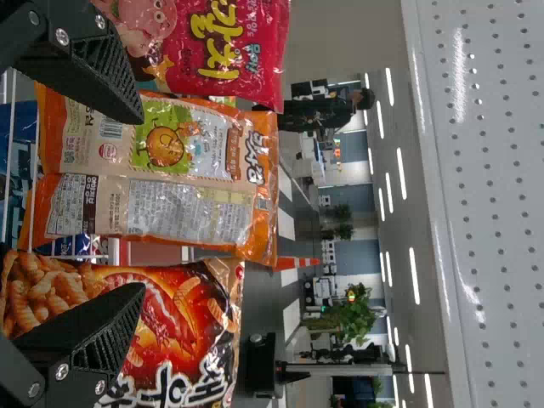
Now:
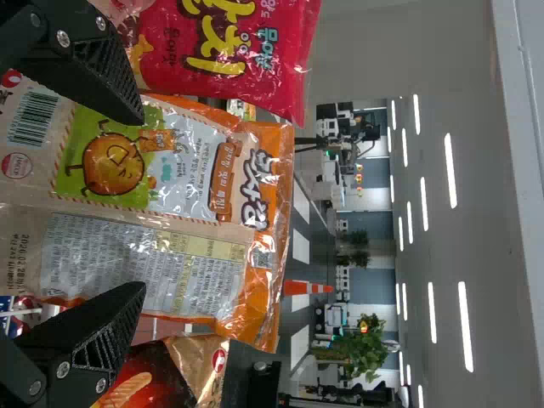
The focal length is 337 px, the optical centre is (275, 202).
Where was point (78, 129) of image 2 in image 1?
[140, 126]
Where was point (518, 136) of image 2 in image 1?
[421, 111]
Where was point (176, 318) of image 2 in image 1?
[210, 245]
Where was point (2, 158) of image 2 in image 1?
[98, 147]
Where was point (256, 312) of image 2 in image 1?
[261, 239]
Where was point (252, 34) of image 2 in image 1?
[242, 49]
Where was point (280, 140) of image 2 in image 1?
[268, 123]
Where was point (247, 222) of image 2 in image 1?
[251, 179]
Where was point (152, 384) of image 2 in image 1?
[201, 284]
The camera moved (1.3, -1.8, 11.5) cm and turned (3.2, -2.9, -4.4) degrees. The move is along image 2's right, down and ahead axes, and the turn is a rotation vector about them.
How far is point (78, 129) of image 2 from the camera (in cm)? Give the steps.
Match in image 1: (140, 126)
Lens distortion: small
With the camera's turn undone = (140, 126) rotated by (-3.2, 2.9, 4.4) degrees = (166, 138)
Parallax in x = 166 − 78 = 88 px
Pixels from centre = 166 − 275 = -109 px
Depth = (focal length × move right − pixels from centre × move ahead) / parallax = (337 × 1.3 − (-109) × 11.5) / 88 = (438.1 − (-1253.5)) / 88 = 1691.6 / 88 = 19.2 cm
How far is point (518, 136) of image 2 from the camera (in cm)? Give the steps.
Match in image 1: (421, 111)
Lens distortion: small
With the camera's turn undone = (421, 111) rotated by (-3.2, 2.9, 4.4) degrees = (446, 141)
Parallax in x = 446 − 518 = -72 px
Pixels from centre = 446 − 275 = 171 px
Depth = (focal length × move right − pixels from centre × move ahead) / parallax = (337 × 1.3 − 171 × 11.5) / (-72) = (438.1 − 1966.5) / (-72) = -1528.4 / (-72) = 21.2 cm
